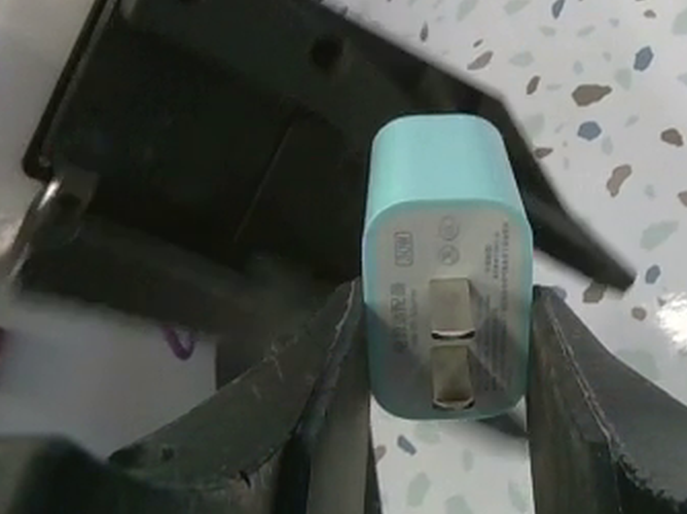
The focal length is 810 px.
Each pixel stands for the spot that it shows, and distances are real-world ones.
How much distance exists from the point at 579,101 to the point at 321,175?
29.7cm

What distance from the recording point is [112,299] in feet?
0.625

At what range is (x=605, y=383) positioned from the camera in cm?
9.3

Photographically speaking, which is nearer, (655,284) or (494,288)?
(494,288)

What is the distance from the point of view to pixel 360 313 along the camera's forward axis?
0.129 meters

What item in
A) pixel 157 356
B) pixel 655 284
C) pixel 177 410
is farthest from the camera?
pixel 157 356

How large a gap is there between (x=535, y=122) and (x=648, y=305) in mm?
149

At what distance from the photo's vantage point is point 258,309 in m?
0.192

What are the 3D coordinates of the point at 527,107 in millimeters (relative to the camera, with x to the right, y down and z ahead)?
(114, -92, 488)

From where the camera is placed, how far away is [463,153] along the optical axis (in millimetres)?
138

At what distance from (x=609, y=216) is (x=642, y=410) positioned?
0.352m

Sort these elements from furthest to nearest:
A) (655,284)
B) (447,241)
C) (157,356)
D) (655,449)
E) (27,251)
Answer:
(157,356) → (655,284) → (27,251) → (447,241) → (655,449)

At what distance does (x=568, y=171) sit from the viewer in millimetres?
447

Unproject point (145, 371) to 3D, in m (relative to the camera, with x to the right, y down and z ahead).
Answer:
(-0.153, 0.089, 0.669)

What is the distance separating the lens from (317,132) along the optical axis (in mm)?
206

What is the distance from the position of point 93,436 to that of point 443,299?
0.609m

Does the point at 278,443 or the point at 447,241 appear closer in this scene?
the point at 278,443

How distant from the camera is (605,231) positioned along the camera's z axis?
0.415 meters

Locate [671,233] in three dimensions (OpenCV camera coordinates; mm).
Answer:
(163, -11, 386)

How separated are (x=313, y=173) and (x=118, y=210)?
48 mm

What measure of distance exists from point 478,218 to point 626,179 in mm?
325

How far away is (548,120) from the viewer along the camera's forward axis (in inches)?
18.62

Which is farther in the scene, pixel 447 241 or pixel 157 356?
pixel 157 356
